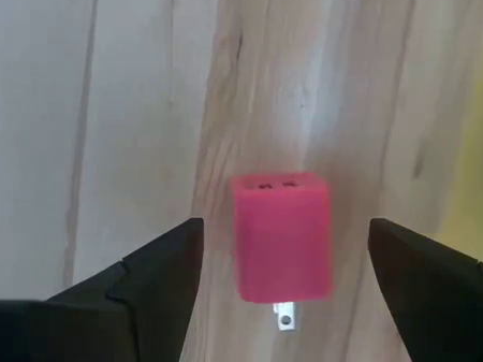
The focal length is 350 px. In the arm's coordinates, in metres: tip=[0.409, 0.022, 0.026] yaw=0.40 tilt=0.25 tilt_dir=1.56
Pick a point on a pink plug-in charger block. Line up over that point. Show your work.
Pink plug-in charger block: pixel (282, 240)
Where the gripper would land: (286, 226)
Offset right in the picture ~ -0.001 m
Offset up in the picture ~ -0.004 m
Picture right, in the arm's axes = (cos(yaw), sin(yaw)) = (cos(0.40), sin(0.40)) = (0.921, 0.389)
Picture up, in the arm's axes = (-sin(yaw), cos(yaw)) = (-0.389, 0.921)
Move = offset right * picture right + offset up * picture up = -0.001 * (0.921, 0.389) + (-0.004) * (-0.389, 0.921) = (0.001, -0.004) m
Goal = tip + move = (0.409, 0.022) + (0.001, -0.004) = (0.410, 0.018) m
Distance to move = sqrt(0.001**2 + (-0.004)**2) = 0.004 m
Already lined up (within 0.02 m)? 0.004 < 0.02, so yes
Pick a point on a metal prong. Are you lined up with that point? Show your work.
Metal prong: pixel (286, 319)
Where the gripper would land: (286, 226)
Offset right in the picture ~ 0.007 m
Offset up in the picture ~ -0.051 m
Picture right, in the arm's axes = (cos(yaw), sin(yaw)) = (cos(0.40), sin(0.40)) = (0.921, 0.389)
Picture up, in the arm's axes = (-sin(yaw), cos(yaw)) = (-0.389, 0.921)
Move = offset right * picture right + offset up * picture up = 0.007 * (0.921, 0.389) + (-0.051) * (-0.389, 0.921) = (0.026, -0.044) m
Goal = tip + move = (0.409, 0.022) + (0.026, -0.044) = (0.435, -0.022) m
Distance to move = sqrt(0.026**2 + (-0.044)**2) = 0.051 m
Lined up (within 0.02 m)? 0.051 >= 0.02, so no
